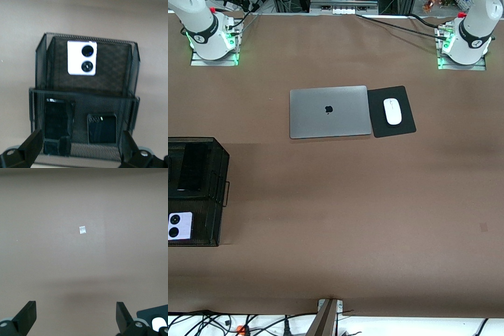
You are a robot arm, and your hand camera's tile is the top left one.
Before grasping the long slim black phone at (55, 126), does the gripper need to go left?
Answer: Yes
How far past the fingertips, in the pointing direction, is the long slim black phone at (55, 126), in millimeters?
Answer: 260 millimeters
